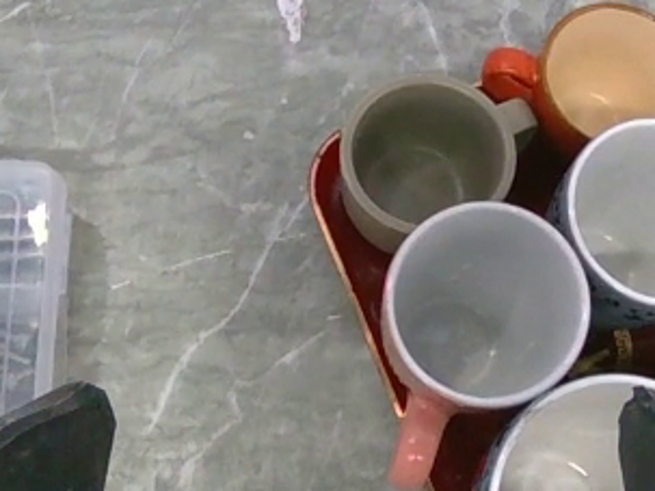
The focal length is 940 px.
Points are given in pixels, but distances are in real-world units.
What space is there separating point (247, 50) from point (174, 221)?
0.283 feet

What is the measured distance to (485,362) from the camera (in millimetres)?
375

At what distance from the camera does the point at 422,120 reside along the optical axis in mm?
378

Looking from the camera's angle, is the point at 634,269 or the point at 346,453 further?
the point at 346,453

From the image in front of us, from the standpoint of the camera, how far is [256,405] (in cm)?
38.2

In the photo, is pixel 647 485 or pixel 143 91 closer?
pixel 647 485

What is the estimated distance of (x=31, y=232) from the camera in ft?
1.19

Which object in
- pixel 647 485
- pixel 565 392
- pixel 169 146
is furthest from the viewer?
pixel 169 146

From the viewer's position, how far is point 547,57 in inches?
14.47

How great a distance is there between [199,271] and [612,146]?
17.6cm

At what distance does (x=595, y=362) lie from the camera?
39.2cm

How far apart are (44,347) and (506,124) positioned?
0.19 m

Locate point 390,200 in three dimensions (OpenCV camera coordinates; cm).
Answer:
(2.7, -1.9, 39.7)

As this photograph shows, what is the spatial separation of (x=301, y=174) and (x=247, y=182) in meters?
0.02

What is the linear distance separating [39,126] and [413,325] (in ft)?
0.62

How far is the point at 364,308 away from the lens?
0.38m

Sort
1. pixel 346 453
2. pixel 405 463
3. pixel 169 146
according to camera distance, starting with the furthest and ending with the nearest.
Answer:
pixel 169 146 → pixel 346 453 → pixel 405 463

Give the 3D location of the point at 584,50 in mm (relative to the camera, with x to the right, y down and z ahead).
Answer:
(103, -77, 370)

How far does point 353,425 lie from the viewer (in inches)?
15.00

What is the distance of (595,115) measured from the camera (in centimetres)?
36.1

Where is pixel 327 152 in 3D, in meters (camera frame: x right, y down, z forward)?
(0.001, -0.038, 0.394)

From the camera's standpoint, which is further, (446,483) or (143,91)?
(143,91)

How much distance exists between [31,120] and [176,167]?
0.07m
